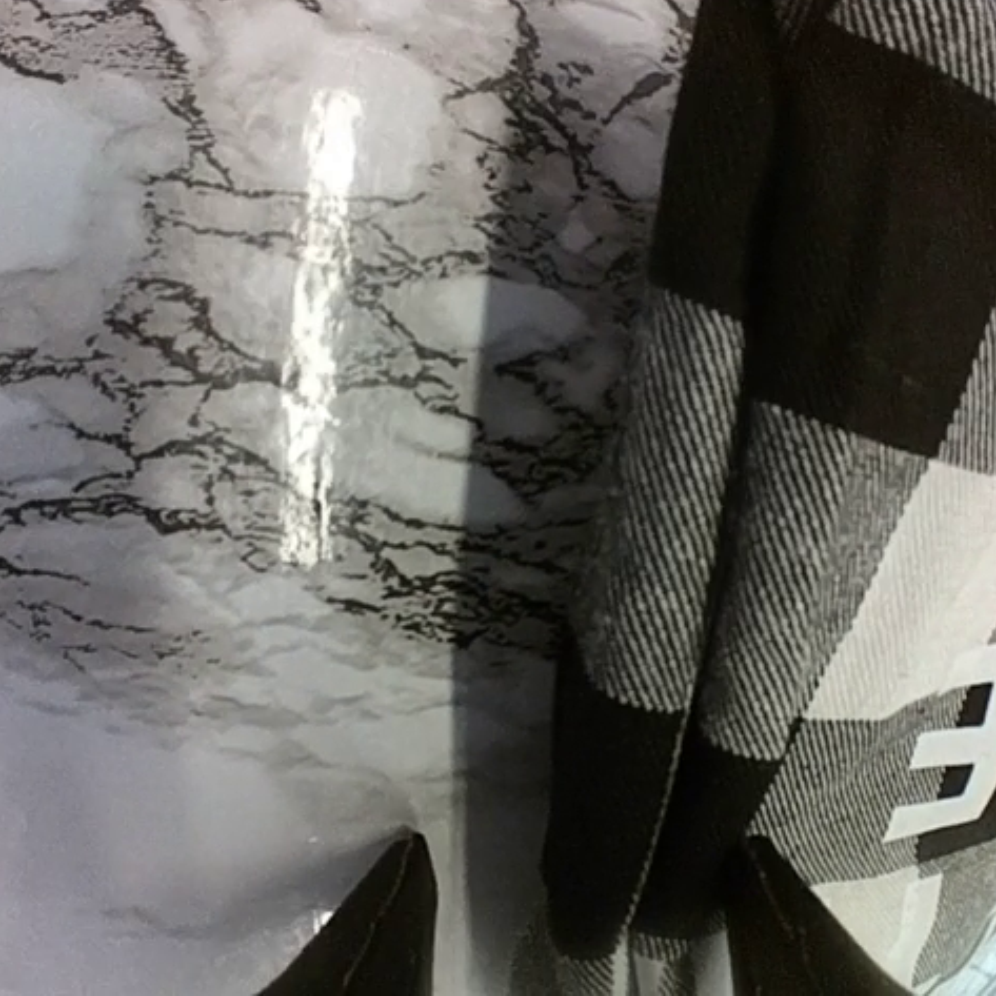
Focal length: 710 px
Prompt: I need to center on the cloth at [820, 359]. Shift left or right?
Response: Right.

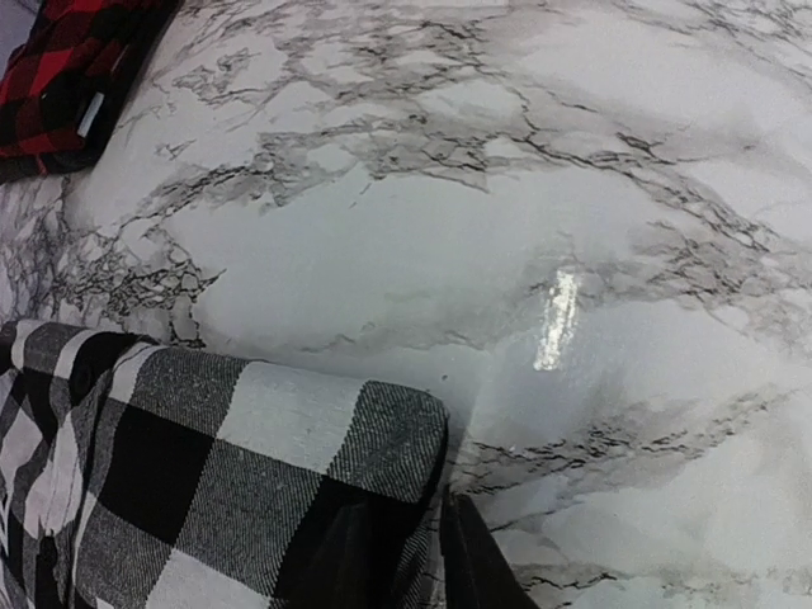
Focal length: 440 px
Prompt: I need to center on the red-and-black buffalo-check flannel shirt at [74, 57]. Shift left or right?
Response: Left.

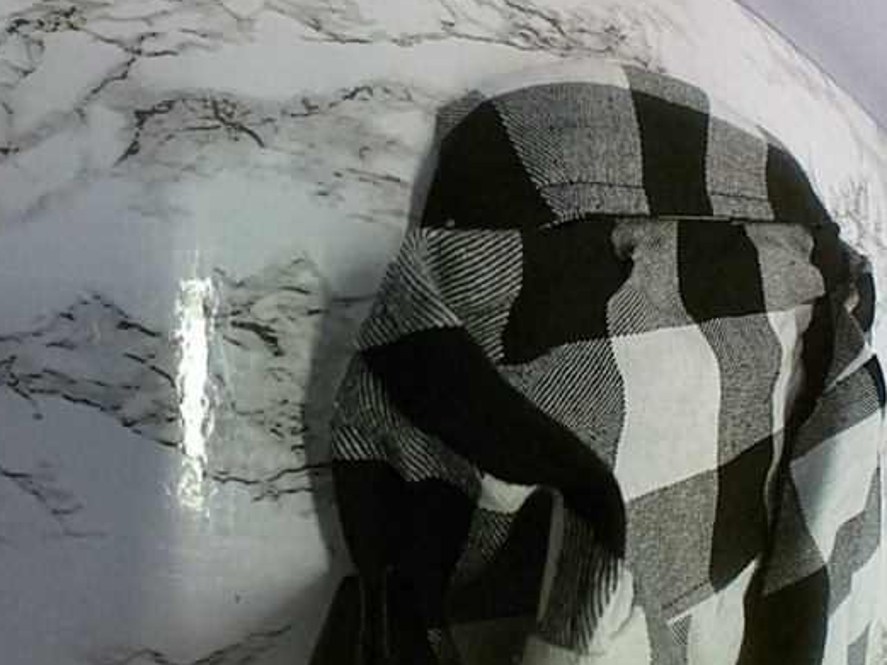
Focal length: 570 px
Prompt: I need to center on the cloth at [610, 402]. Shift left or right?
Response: Right.

